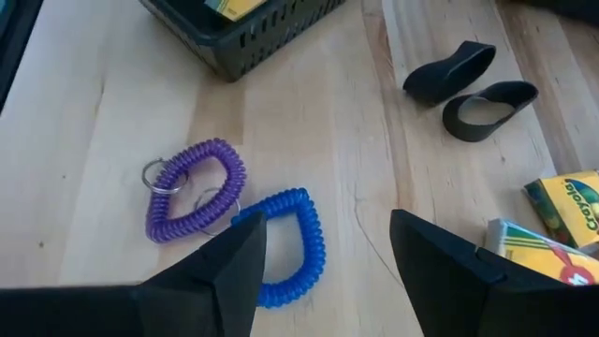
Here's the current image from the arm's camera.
the black basket at pixel (231, 45) depth value (mm) = 144
the black basket at pixel (231, 45) L/R = left
side offset the yellow packet at pixel (564, 196) (mm; use signs: + is left) = -121
viewer distance to the yellow packet at pixel (564, 196) (mm) = 153
the black basket at pixel (231, 45) above/below tool axis (wrist cam) (mm; positive means down) = -60
